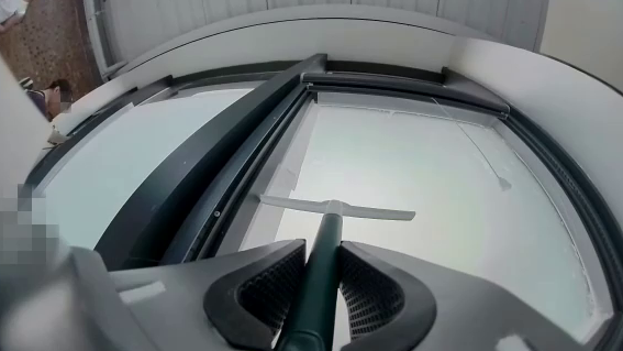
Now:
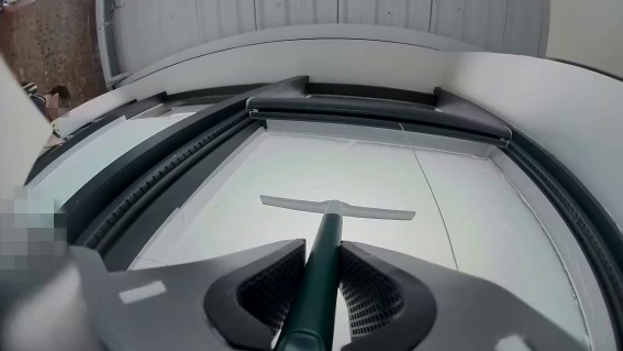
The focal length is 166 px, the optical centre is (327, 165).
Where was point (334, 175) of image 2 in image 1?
[391, 135]
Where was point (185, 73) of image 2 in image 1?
[191, 55]
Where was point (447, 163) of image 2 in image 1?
[462, 129]
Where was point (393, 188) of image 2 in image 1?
[433, 143]
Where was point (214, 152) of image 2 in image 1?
[294, 118]
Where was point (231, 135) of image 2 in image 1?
[299, 105]
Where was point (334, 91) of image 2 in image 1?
[350, 69]
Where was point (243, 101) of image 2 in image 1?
[296, 76]
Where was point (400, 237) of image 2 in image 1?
[448, 170]
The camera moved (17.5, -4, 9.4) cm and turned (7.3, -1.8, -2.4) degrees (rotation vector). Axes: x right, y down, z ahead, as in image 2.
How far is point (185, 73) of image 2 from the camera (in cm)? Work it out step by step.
In image 1: (191, 55)
Lens distortion: too large to triangulate
Depth ≈ 115.6 cm
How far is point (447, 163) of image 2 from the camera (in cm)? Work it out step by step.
In image 1: (462, 129)
Lens distortion: too large to triangulate
Depth ≈ 38.0 cm
